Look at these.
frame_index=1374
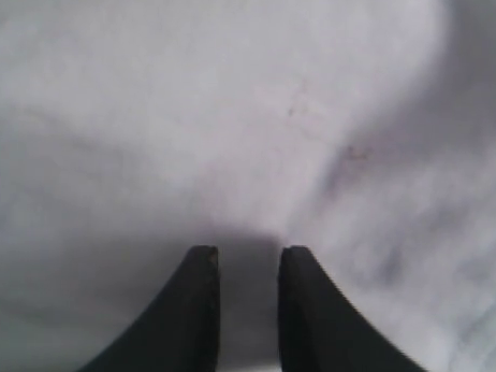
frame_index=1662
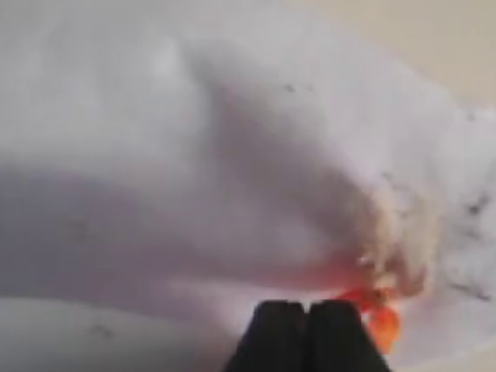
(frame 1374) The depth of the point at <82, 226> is 122 mm.
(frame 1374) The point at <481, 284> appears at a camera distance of 134 mm.
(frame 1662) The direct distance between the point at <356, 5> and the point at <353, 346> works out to 91 mm.
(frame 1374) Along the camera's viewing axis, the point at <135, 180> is 121 mm out.
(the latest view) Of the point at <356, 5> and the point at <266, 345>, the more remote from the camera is the point at <356, 5>.
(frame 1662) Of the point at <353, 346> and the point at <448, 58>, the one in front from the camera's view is the point at <353, 346>.
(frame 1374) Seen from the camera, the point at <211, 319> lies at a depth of 102 mm.
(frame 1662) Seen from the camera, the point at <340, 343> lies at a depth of 102 mm.
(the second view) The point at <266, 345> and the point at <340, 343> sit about 9 mm from each other.
